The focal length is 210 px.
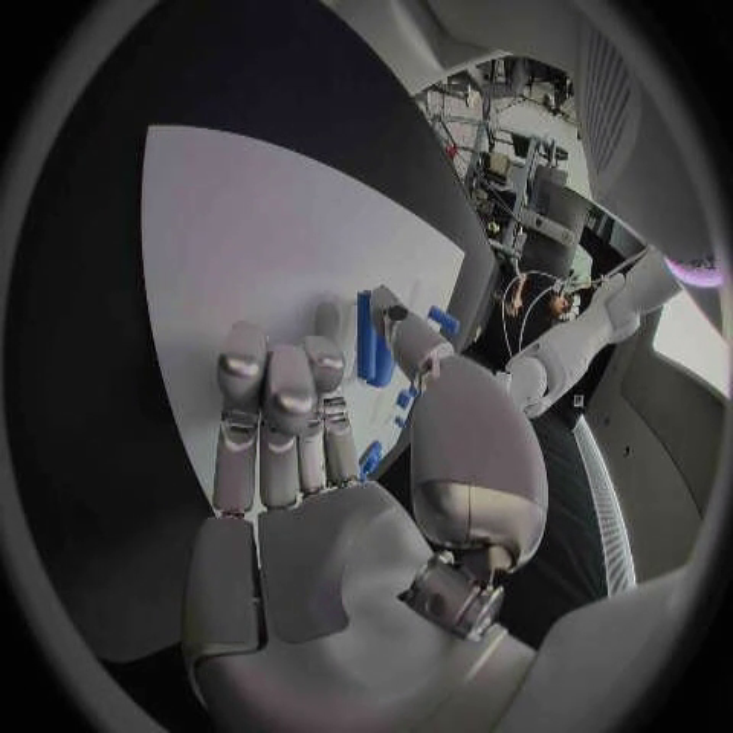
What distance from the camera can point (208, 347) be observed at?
92 millimetres

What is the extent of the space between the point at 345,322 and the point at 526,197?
1.450 meters

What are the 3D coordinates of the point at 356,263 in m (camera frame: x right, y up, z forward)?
(-0.003, 0.060, 0.145)

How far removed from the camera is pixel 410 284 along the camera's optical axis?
8.40 inches

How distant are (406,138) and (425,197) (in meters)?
0.057

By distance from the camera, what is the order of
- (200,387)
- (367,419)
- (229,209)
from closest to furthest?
1. (229,209)
2. (200,387)
3. (367,419)

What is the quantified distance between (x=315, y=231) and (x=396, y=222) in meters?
0.080

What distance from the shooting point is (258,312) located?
0.107 m

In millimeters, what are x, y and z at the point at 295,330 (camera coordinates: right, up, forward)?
(-43, 18, 132)

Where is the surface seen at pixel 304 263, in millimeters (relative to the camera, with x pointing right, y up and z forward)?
(-34, 49, 115)

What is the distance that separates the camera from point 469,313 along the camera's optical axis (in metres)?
0.550

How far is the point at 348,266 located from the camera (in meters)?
0.141

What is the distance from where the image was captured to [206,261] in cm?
7.4

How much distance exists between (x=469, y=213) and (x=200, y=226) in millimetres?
344

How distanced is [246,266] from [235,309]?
0.019m

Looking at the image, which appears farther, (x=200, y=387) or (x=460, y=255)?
(x=460, y=255)

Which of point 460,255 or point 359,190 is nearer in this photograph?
point 359,190

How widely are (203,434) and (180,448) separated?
1.8 centimetres

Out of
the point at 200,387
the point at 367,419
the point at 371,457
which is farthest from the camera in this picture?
the point at 371,457

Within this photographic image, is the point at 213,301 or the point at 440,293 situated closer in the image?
the point at 213,301

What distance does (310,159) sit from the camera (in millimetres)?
87

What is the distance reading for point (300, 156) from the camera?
0.082m

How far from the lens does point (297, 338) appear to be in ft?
0.445
